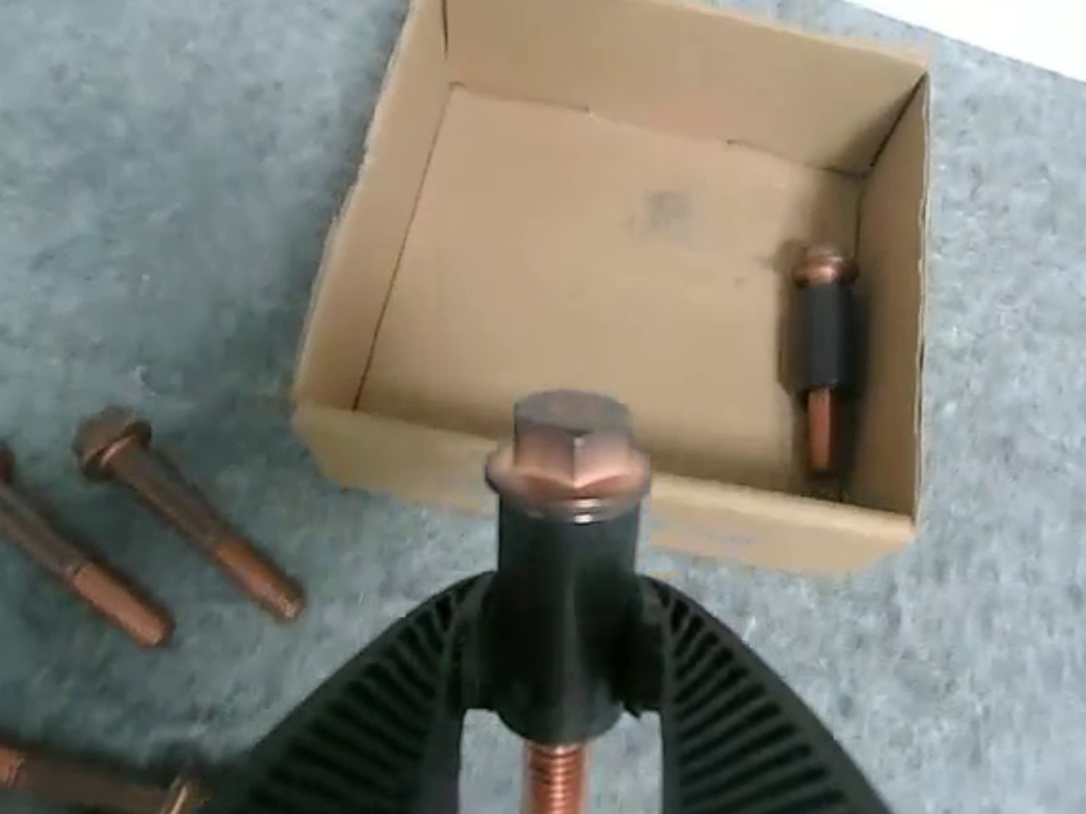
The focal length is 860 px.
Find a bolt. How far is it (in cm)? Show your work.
Pixel: (115, 448)
Endpoints: (82, 422), (292, 579)
Size in pixels = sqrt((292 - 82)^2 + (579 - 422)^2) = 262 px
Physical size: about 7.0 cm
Depth = focal length * physical size / size in pixels = 860 * 7.0 / 262 = 23.0 cm
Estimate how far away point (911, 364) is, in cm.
23.2
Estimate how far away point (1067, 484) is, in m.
0.28
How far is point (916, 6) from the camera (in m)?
0.34
